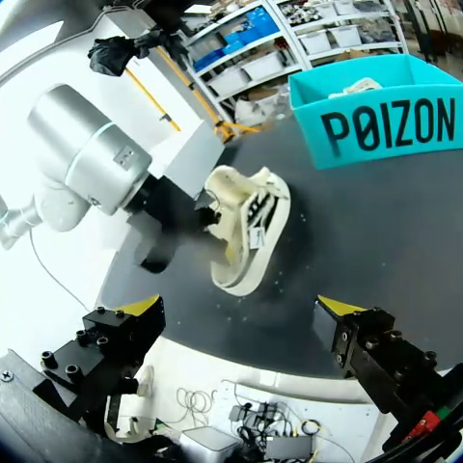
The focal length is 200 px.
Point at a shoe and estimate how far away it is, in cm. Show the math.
Pixel: (244, 232)
Edge pixels: (247, 177), (247, 294)
Size in the image = 294 - 177 = 117 px
Physical size: about 20.2 cm
Distance = focal length * physical size / size in the image = 200 * 20.2 / 117 = 34.5 cm
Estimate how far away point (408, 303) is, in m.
0.19
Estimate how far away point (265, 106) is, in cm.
210.2
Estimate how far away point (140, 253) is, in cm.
23.2
